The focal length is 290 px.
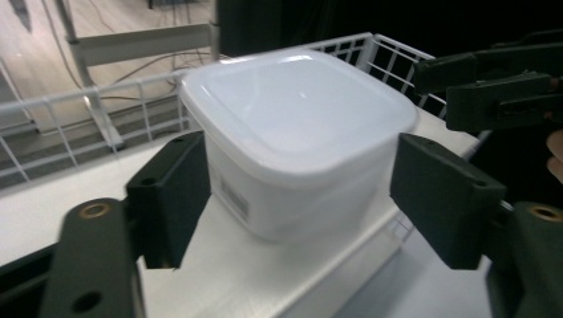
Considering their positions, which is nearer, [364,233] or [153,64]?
[364,233]

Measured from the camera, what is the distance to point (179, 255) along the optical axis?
0.274ft

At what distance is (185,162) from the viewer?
8.9 centimetres

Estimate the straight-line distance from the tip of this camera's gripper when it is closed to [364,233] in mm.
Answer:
112

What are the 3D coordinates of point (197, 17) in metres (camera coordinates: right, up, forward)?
(-0.797, 1.337, 2.705)

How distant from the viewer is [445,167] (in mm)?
82

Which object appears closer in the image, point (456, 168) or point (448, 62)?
point (456, 168)

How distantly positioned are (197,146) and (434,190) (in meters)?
0.078

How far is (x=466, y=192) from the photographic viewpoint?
0.243ft

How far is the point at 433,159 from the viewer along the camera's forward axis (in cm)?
8.6

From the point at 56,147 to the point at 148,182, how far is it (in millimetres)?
1614

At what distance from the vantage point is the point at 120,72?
73.32 inches

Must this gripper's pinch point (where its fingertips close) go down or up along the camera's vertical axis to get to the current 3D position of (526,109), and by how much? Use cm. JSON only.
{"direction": "up", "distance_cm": 2.6}

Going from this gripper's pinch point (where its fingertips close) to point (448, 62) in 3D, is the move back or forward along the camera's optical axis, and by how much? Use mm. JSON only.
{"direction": "forward", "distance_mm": 86}

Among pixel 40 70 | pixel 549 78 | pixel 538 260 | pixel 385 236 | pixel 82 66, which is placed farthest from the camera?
pixel 40 70

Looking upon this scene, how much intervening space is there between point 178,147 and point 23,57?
2459 mm

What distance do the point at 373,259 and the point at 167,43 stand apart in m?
1.546

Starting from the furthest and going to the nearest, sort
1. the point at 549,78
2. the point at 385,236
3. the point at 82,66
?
the point at 82,66 > the point at 385,236 > the point at 549,78

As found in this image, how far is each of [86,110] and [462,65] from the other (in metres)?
1.820

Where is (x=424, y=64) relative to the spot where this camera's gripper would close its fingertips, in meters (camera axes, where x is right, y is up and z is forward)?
(0.092, 0.070, 0.092)

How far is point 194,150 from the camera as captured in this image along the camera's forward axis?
0.097 meters

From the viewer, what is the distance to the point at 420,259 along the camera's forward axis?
0.409 m

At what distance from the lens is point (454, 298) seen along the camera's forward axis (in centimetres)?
37.2

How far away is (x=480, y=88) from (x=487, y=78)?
0.072 m

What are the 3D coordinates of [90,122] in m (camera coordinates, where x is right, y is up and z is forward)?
(-1.002, 0.193, 1.503)

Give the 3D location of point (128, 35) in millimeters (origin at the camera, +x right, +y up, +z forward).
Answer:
(-760, 616, 1416)

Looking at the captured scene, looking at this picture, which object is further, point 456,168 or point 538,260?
point 456,168
